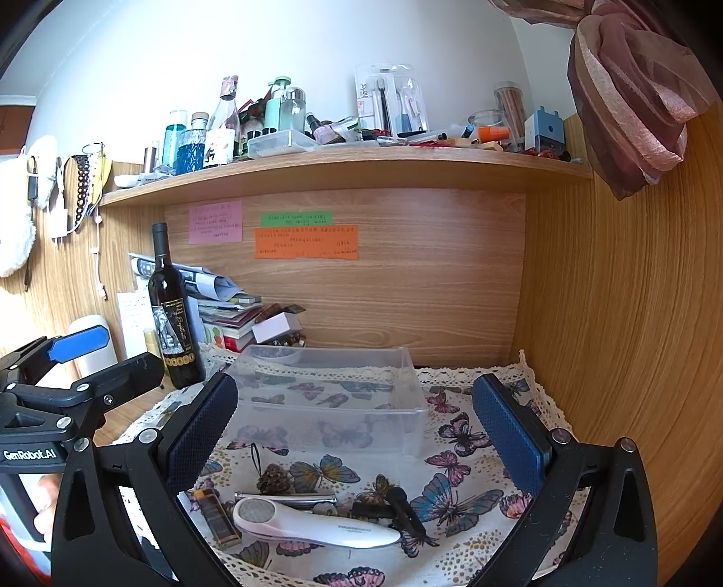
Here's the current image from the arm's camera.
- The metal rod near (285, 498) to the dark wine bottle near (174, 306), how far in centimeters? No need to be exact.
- 33 cm
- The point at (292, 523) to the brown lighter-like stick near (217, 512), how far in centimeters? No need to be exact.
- 8 cm
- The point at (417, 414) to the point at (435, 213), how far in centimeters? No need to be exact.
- 34 cm
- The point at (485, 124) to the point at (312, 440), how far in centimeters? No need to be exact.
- 49 cm
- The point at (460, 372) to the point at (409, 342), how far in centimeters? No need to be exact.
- 12 cm
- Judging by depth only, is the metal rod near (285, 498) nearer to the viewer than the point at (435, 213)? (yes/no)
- yes
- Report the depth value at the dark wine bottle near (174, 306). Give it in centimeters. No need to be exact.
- 39 cm
